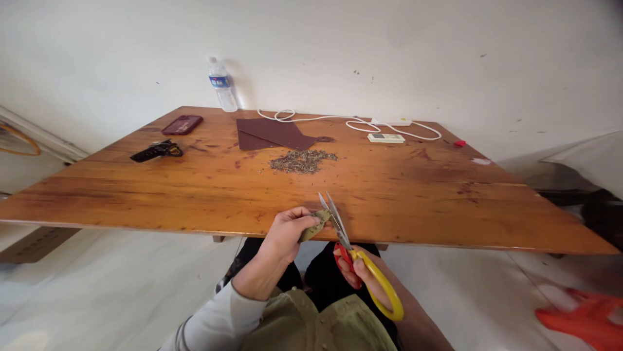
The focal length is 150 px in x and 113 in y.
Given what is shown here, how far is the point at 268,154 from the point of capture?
454 mm

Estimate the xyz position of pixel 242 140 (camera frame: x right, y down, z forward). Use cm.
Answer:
(-20.5, -15.5, 49.8)

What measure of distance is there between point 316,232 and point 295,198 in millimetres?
117

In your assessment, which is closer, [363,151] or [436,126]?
[363,151]

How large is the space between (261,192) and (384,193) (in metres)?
0.290

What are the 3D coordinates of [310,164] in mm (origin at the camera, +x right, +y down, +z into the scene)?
(13, -44, 428)

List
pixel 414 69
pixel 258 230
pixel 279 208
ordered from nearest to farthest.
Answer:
pixel 258 230
pixel 279 208
pixel 414 69

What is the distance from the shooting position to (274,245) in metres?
0.200

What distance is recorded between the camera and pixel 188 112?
62.9cm

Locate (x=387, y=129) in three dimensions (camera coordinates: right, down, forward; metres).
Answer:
(0.327, -0.244, 0.609)

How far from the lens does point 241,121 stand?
59.2cm

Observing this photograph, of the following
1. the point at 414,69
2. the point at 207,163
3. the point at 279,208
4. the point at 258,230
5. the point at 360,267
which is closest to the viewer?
the point at 360,267

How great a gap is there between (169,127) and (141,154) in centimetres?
20.2

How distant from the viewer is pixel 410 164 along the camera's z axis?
45.5 centimetres

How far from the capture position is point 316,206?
1.075 ft

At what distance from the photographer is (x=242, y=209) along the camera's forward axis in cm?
31.4

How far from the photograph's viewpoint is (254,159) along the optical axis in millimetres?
433

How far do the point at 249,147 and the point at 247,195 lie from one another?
0.734 ft

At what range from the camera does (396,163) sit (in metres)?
0.454

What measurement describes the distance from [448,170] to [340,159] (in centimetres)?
31.8

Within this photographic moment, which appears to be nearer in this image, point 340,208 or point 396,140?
point 340,208

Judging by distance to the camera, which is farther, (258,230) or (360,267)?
(258,230)

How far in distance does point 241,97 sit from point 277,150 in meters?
0.424
